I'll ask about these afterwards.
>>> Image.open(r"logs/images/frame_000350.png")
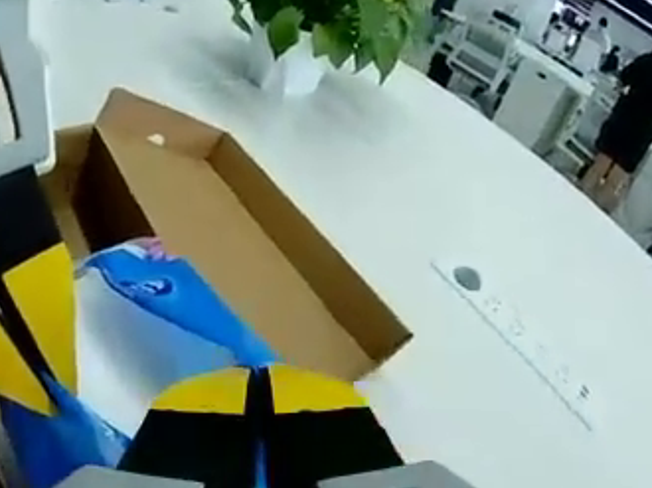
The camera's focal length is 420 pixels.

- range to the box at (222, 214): 37.2 centimeters
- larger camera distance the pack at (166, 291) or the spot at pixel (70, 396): the pack at (166, 291)
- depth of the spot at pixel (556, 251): 60.8 centimeters
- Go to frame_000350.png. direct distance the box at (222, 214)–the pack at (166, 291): 23.2 centimeters
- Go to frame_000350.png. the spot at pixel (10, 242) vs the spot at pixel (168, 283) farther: the spot at pixel (168, 283)
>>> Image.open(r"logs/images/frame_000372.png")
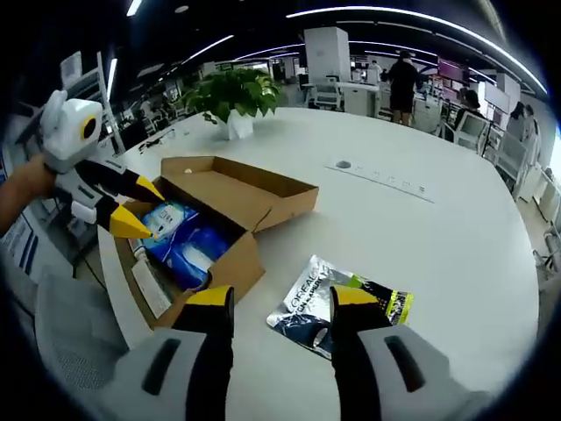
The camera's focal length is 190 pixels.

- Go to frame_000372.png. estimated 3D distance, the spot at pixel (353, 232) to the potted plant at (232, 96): 57.4 centimeters
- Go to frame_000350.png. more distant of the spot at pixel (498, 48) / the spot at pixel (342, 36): the spot at pixel (498, 48)
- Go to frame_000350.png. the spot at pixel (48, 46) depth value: 57.3 centimeters
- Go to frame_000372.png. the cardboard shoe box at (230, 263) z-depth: 18.3 centimeters
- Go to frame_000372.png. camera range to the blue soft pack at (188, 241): 23.9 centimeters
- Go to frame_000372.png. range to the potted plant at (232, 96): 54.3 centimeters
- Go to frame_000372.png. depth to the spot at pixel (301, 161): 48.5 centimeters
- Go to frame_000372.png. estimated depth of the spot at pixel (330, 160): 47.3 centimeters
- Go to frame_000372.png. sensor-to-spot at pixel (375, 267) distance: 23.2 centimeters
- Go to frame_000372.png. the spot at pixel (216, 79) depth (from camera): 47.8 centimeters
